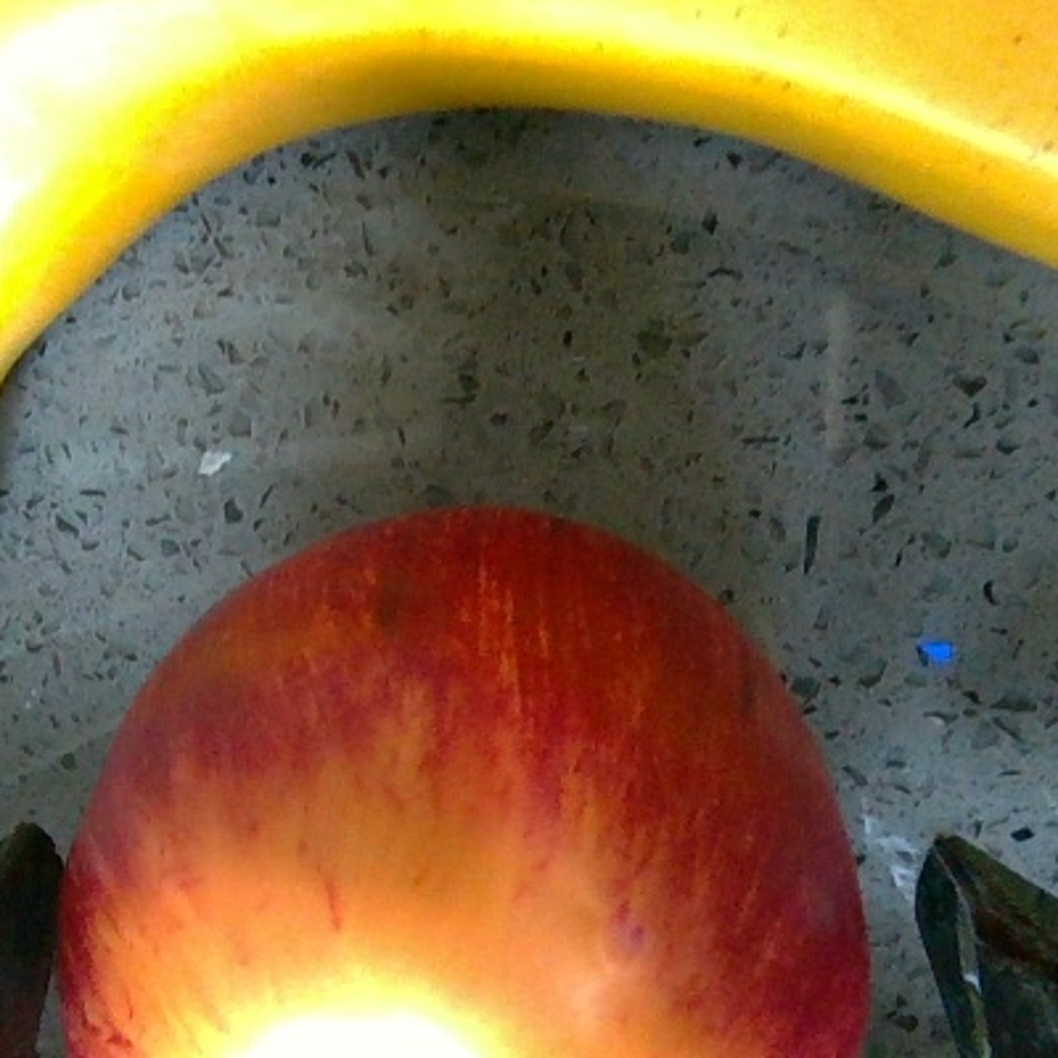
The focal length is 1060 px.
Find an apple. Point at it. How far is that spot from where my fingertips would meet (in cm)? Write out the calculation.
Where the fingertips would meet: pixel (474, 864), depth ≈ 10.2 cm
Apple: pixel (464, 924), depth ≈ 6.6 cm
Forward = object depth - fingertip depth = 6.6 - 10.2 = -3.6 cm
Right of the fingertips ≈ -0.4 cm
Down from the fingertips ≈ -0.4 cm
Total distance = sqrt(forward^2 + right^2 + down^2) = sqrt((-3.6)^2 + (-0.4)^2 + (-0.4)^2) = 3.6 cm
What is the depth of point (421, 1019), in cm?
6.7
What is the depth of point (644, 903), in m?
0.067
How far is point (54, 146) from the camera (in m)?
0.102
